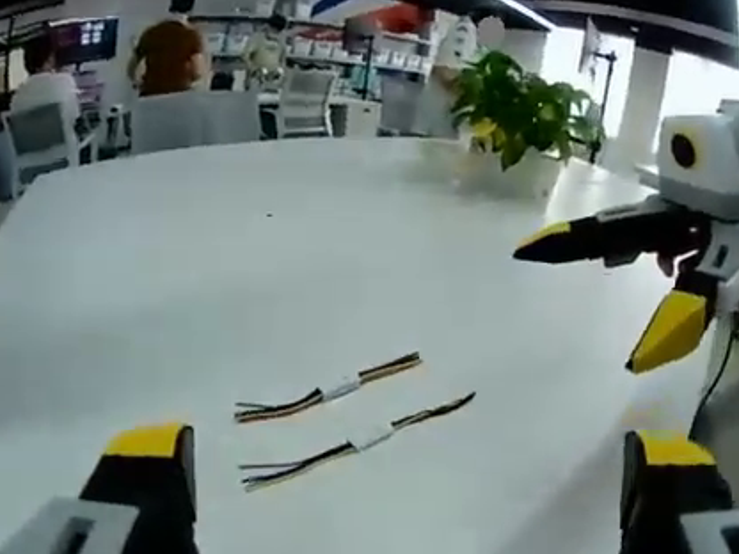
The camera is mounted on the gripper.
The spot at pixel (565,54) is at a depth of 456.7 cm.
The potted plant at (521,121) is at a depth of 70.8 cm.
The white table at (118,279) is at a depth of 36.9 cm.
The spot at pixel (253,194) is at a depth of 65.5 cm.
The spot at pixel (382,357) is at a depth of 31.8 cm.
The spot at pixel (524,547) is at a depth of 16.8 cm.
